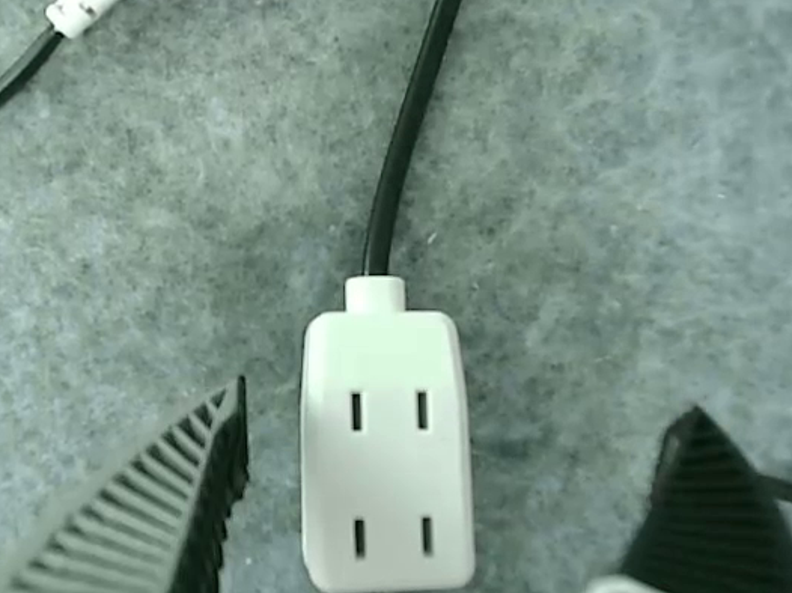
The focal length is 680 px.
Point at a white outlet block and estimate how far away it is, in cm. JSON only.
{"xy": [384, 444], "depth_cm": 11.0}
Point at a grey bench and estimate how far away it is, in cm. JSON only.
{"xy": [622, 145], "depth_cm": 12.9}
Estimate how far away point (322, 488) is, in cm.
10.9
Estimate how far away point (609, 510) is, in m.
0.140
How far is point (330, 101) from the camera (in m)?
0.125
